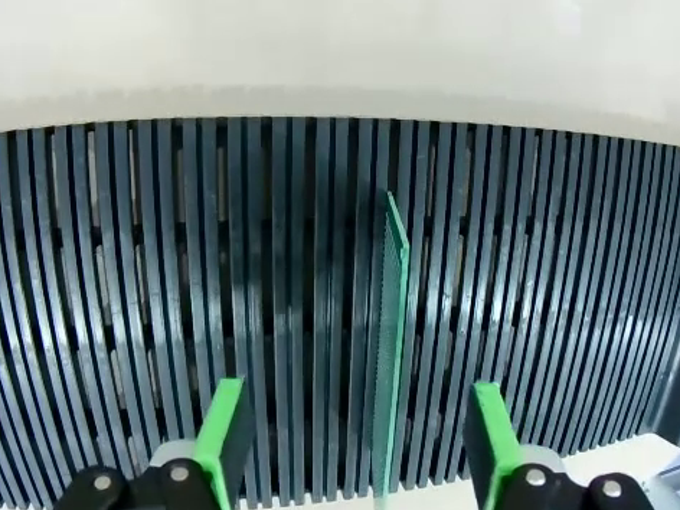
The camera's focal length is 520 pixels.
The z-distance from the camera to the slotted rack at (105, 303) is 0.186 m.
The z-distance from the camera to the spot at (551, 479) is 0.095 m.
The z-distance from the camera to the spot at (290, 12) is 0.189 m.
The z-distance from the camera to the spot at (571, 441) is 0.258 m.
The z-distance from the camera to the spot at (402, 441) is 0.234 m.
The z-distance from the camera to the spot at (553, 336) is 0.234 m.
